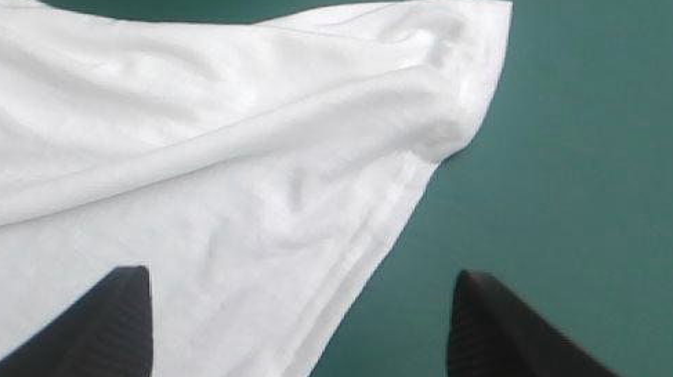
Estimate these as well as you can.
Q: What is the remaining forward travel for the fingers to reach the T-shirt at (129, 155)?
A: about 0.234 meters
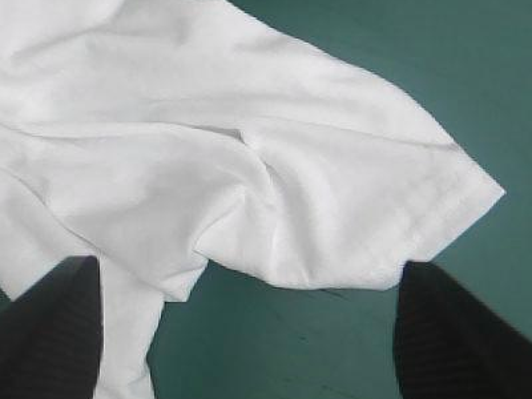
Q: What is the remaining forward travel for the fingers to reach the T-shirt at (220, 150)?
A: about 0.193 meters
